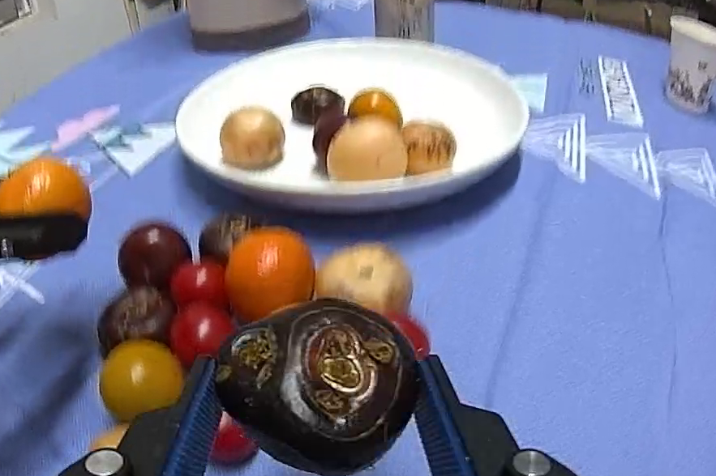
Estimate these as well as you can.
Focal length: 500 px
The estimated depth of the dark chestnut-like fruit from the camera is 10.4 centimetres.
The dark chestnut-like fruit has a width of 4.2 centimetres.
